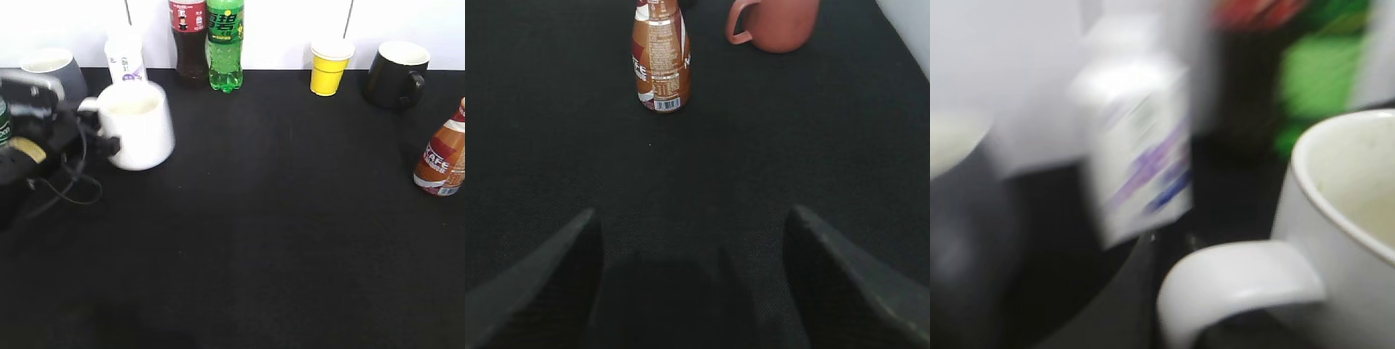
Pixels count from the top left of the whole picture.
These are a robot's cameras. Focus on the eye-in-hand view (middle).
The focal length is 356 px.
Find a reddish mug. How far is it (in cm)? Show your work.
Position in the image: (777, 21)
Edge pixels: (726, 26), (814, 26)
Span in the image = 814 − 726 = 88 px
Real span ≈ 10.3 cm
Depth = focal length × real span / span in the image = 356 × 10.3 / 88 = 41.7 cm
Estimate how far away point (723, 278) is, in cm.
27.0
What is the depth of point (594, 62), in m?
0.412
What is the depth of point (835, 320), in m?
0.087
